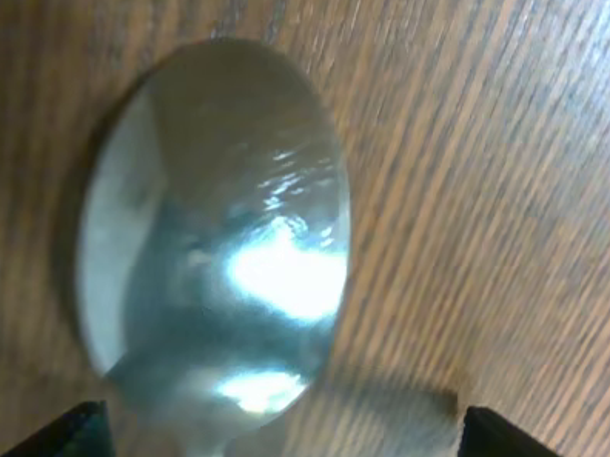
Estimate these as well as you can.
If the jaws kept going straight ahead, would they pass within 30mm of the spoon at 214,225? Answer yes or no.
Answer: No.
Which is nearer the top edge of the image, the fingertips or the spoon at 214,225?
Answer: The spoon at 214,225.
